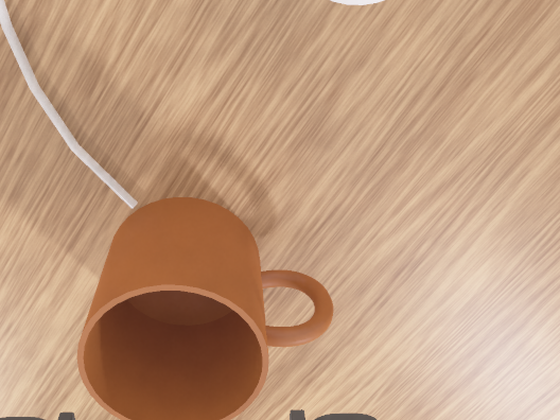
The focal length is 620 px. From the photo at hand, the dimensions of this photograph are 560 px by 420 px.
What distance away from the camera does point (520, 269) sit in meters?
0.393

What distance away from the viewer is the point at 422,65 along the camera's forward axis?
32.9 centimetres

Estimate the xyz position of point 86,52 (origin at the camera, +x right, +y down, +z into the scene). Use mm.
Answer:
(-99, -80, 312)

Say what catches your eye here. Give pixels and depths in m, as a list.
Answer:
- mug [186,334]: 0.380 m

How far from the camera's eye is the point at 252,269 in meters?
0.328

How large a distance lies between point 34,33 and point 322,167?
167mm

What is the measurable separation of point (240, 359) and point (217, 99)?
0.142 m

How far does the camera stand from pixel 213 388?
0.334m

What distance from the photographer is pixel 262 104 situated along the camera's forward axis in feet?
1.088

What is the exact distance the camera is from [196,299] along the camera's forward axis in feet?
1.247

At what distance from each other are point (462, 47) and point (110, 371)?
249 millimetres

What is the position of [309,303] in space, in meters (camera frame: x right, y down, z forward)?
(0.018, 0.060, 0.393)

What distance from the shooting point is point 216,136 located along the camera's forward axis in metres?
0.338

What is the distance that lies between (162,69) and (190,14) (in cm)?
3.1

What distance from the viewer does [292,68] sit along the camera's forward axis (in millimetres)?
324
